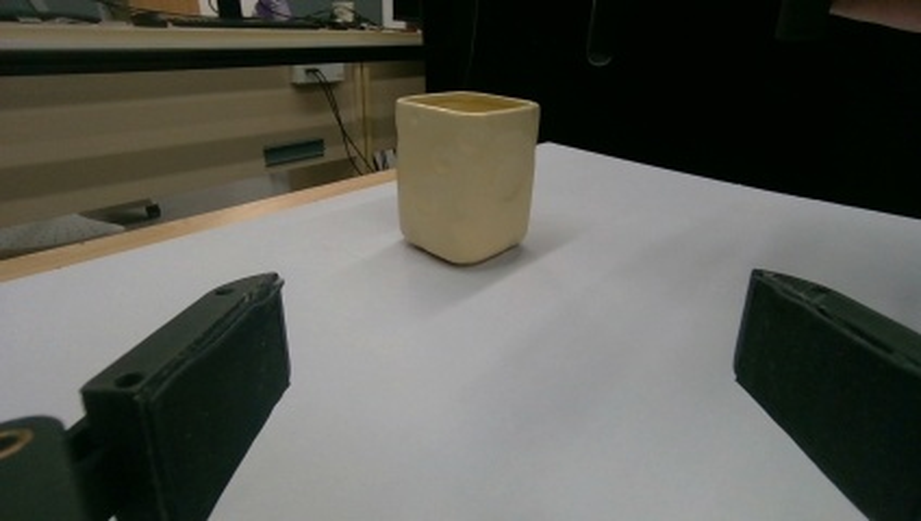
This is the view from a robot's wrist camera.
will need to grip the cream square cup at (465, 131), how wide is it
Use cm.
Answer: Maybe 9.8 centimetres.
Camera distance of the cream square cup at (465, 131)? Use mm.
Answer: Around 293 millimetres.
